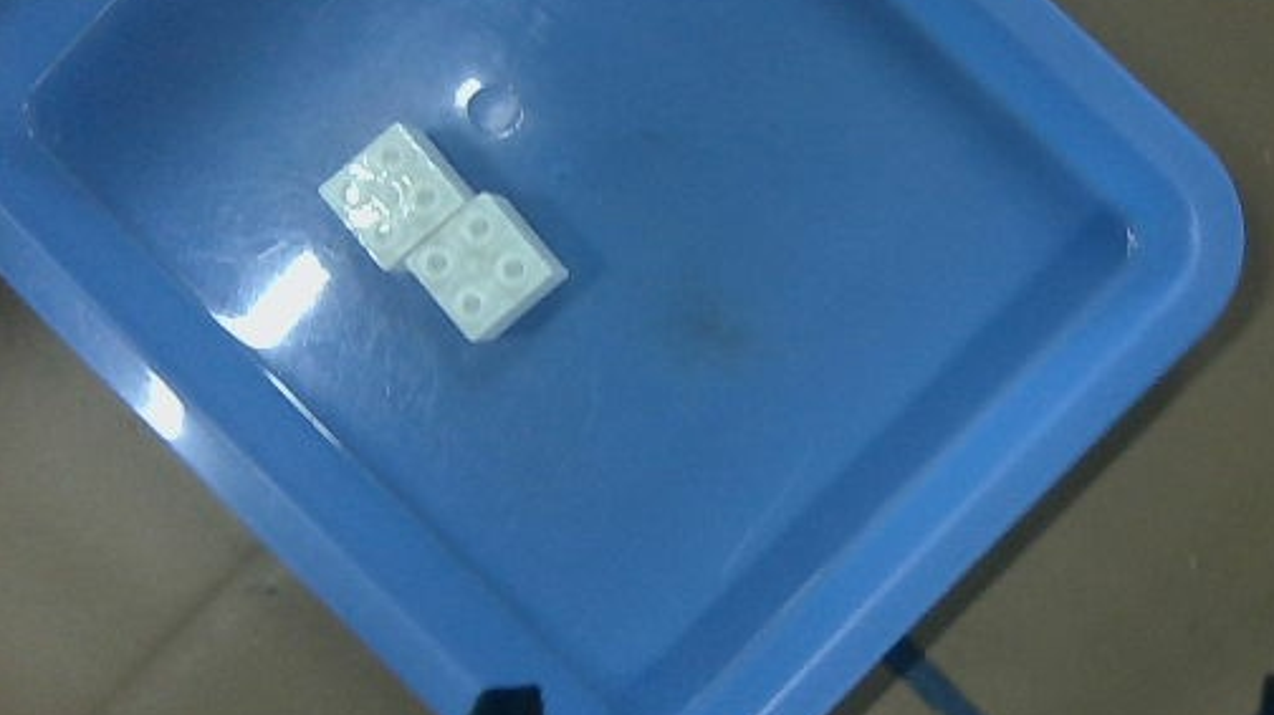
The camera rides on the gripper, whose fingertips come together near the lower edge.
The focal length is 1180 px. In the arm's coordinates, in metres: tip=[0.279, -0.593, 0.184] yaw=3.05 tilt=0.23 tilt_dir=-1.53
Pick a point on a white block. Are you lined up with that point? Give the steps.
White block: pixel (486, 266)
Where the gripper would land: (874, 555)
Error right in the picture ≈ -0.111 m
Error up in the picture ≈ 0.086 m
Picture right, in the arm's axes = (cos(yaw), sin(yaw)) = (cos(3.05), sin(3.05)) = (-0.996, 0.091)
Picture up, in the arm's axes = (-sin(yaw), cos(yaw)) = (-0.091, -0.996)
Move = error right * picture right + error up * picture up = -0.111 * (-0.996, 0.091) + 0.086 * (-0.091, -0.996) = (0.103, -0.096) m
Goal = tip + move = (0.279, -0.593) + (0.103, -0.096) = (0.382, -0.689) m
Length of the move = sqrt(0.103^2 + (-0.096)^2) = 0.141 m
Lined up (within 0.02 m)? 0.141 >= 0.02, so no
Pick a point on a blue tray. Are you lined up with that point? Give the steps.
Blue tray: pixel (885, 236)
Where the gripper would land: (874, 555)
Error right in the picture ≈ 0.006 m
Error up in the picture ≈ 0.095 m
Picture right, in the arm's axes = (cos(yaw), sin(yaw)) = (cos(3.05), sin(3.05)) = (-0.996, 0.091)
Picture up, in the arm's axes = (-sin(yaw), cos(yaw)) = (-0.091, -0.996)
Move = error right * picture right + error up * picture up = 0.006 * (-0.996, 0.091) + 0.095 * (-0.091, -0.996) = (-0.015, -0.094) m
Goal = tip + move = (0.279, -0.593) + (-0.015, -0.094) = (0.264, -0.687) m
Length of the move = sqrt((-0.015)^2 + (-0.094)^2) = 0.095 m
Lined up (within 0.02 m)? 0.095 >= 0.02, so no
